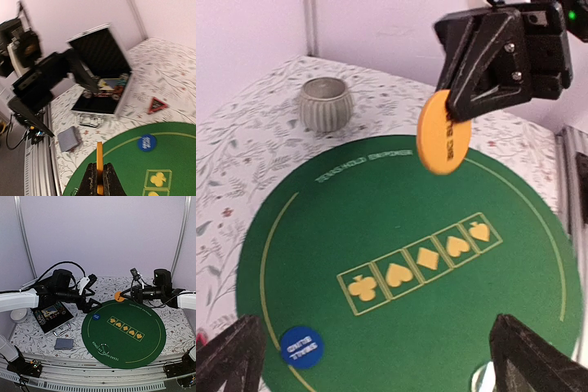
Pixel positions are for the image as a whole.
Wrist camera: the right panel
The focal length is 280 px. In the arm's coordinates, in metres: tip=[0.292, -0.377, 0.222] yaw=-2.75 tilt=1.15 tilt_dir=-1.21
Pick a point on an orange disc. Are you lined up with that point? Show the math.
Orange disc: pixel (447, 143)
Going straight down, the gripper lands at: (362, 369)
Offset right in the image ≈ 0.037 m
Offset up in the image ≈ 0.095 m
Image right, in the arm's axes = (cos(yaw), sin(yaw)) = (cos(-2.75), sin(-2.75)) = (-0.924, -0.382)
Image up, in the arm's axes = (-sin(yaw), cos(yaw)) = (0.382, -0.924)
Move = offset right · image right + offset up · image up = 0.037 · (-0.924, -0.382) + 0.095 · (0.382, -0.924) = (0.002, -0.102) m
Target = tip + move = (0.292, -0.377) + (0.002, -0.102) = (0.294, -0.479) m
Distance to move = √(0.002² + (-0.102)²) = 0.102 m
Lined up (within 0.02 m)? 0.102 ≥ 0.02, so no
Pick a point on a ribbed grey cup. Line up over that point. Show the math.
Ribbed grey cup: pixel (325, 102)
Going straight down, the gripper lands at: (362, 369)
Offset right in the image ≈ -0.074 m
Offset up in the image ≈ 0.363 m
Image right, in the arm's axes = (cos(yaw), sin(yaw)) = (cos(-2.75), sin(-2.75)) = (-0.924, -0.382)
Image up, in the arm's axes = (-sin(yaw), cos(yaw)) = (0.382, -0.924)
Move = offset right · image right + offset up · image up = -0.074 · (-0.924, -0.382) + 0.363 · (0.382, -0.924) = (0.207, -0.307) m
Target = tip + move = (0.292, -0.377) + (0.207, -0.307) = (0.499, -0.684) m
Distance to move = √(0.207² + (-0.307)²) = 0.370 m
Lined up before the move (within 0.02 m)? 0.370 ≥ 0.02, so no
